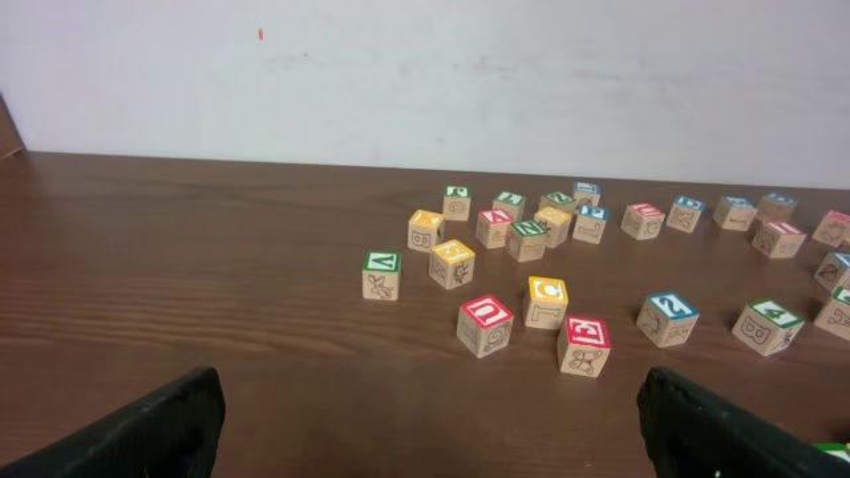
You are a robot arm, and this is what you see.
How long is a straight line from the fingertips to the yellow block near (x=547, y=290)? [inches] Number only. 10.7
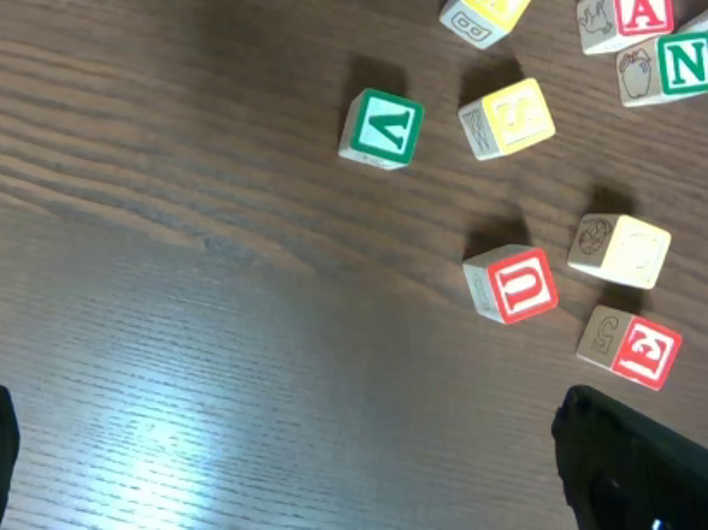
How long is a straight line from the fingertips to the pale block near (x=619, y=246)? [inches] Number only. 9.7
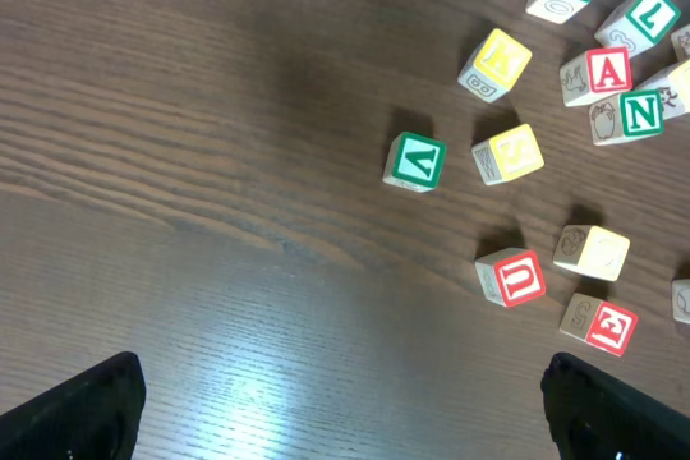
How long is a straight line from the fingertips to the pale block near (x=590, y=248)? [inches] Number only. 9.6
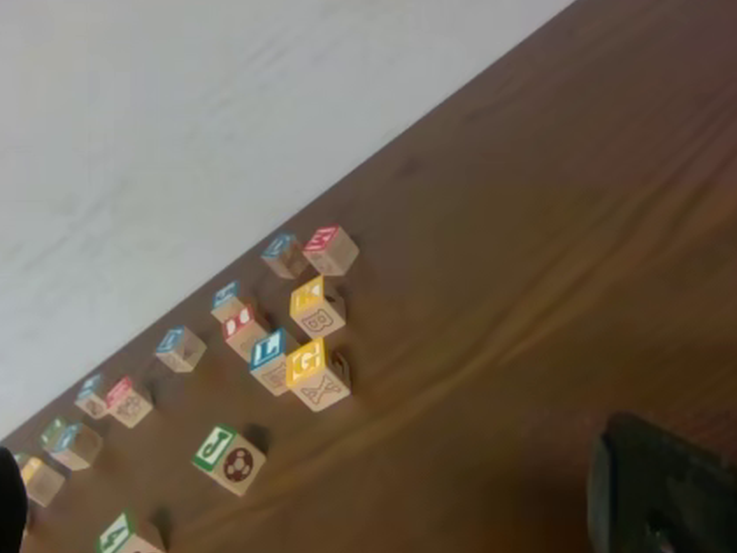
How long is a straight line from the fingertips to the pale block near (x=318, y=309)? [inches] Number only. 12.6
